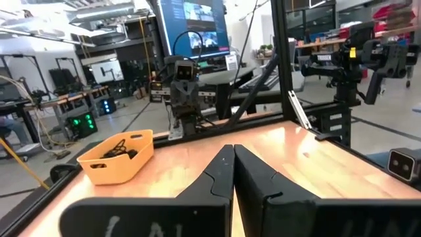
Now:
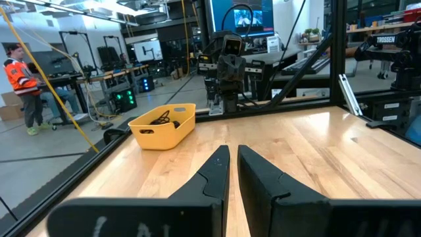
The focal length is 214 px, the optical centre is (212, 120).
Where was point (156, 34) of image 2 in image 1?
[115, 54]
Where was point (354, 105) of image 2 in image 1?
[303, 119]
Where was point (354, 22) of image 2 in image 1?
[301, 38]
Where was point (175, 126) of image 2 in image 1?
[131, 157]
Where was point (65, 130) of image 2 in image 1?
[9, 165]
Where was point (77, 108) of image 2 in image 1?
[26, 138]
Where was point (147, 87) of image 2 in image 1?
[108, 110]
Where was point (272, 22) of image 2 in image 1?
[227, 42]
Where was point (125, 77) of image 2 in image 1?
[82, 100]
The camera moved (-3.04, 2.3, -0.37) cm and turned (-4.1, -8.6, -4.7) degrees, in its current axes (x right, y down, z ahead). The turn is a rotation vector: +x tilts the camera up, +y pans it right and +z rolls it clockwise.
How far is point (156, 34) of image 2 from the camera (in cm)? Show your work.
In image 1: (115, 54)
Lens distortion: small
Without the rotation = (115, 54) rotated by (4.1, 8.6, 4.7) degrees = (156, 35)
Shift in y = 35 − 34 = 1 px, too small to triangulate
Estimated depth ≈ 549.2 cm
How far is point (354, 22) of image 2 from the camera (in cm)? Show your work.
In image 1: (301, 38)
Lens distortion: small
Without the rotation = (301, 38) rotated by (4.1, 8.6, 4.7) degrees = (353, 22)
Shift in x = 353 − 354 = -1 px, too small to triangulate
Estimated depth ≈ 477.1 cm
